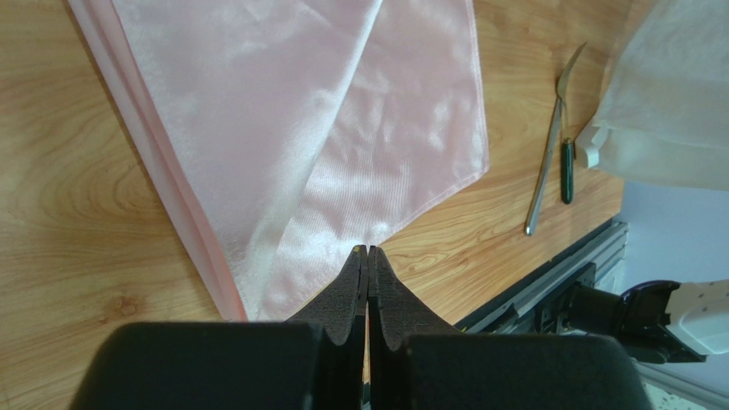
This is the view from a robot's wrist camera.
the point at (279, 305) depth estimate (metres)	0.208
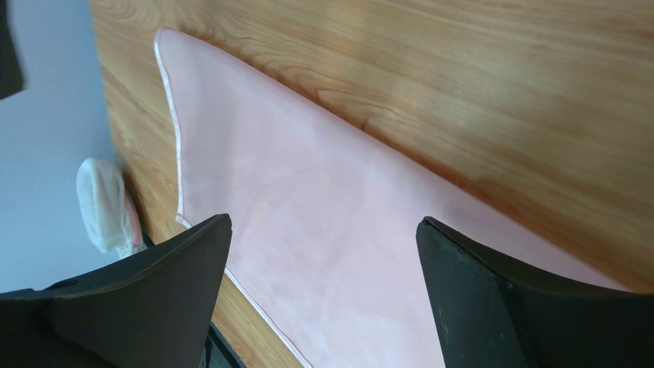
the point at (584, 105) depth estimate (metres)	0.117
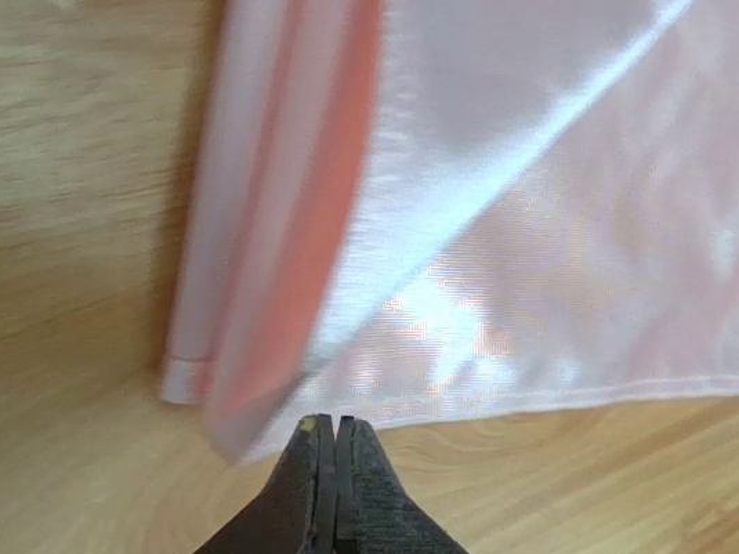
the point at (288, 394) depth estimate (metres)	0.166
